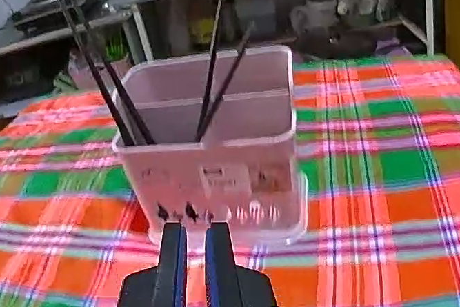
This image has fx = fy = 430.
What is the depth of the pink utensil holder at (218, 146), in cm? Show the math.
True size ≈ 14.2 cm
Edge pixels: (116, 158), (295, 142)
Size in the image = sqrt((295 - 116)^2 + (158 - 142)^2) = 180 px
Depth = focal length * true size / size in the image = 430 * 14.2 / 180 = 33.9 cm
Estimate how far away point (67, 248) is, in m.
0.404
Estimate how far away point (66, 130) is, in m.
0.632
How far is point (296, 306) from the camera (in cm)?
29.2
